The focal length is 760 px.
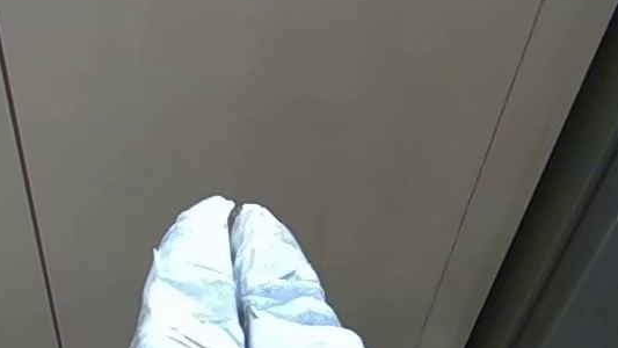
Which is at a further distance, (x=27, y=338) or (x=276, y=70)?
(x=27, y=338)

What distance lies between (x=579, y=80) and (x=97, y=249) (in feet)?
1.693

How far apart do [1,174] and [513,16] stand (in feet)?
1.632

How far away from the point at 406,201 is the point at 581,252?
188mm

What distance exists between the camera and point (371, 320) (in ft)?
3.308

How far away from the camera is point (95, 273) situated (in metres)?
0.863

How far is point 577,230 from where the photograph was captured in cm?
88.3

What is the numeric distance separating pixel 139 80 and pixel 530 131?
0.399 meters

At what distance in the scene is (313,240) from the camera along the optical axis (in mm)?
870

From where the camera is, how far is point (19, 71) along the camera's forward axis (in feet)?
2.188

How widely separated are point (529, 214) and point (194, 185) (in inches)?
16.13

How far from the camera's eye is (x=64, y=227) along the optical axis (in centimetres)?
80.7

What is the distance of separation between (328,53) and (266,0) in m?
0.082

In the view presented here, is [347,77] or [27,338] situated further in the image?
[27,338]

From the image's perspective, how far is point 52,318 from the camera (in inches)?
35.72

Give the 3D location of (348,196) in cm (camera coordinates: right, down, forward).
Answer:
(3.9, 2.5, 85.2)

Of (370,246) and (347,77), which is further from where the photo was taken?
(370,246)

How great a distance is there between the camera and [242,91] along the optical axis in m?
0.734

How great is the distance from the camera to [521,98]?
2.646 feet

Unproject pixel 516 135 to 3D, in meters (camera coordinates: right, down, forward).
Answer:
(0.204, -0.036, 0.841)

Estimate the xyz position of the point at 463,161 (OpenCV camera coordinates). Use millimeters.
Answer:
(155, -10, 849)
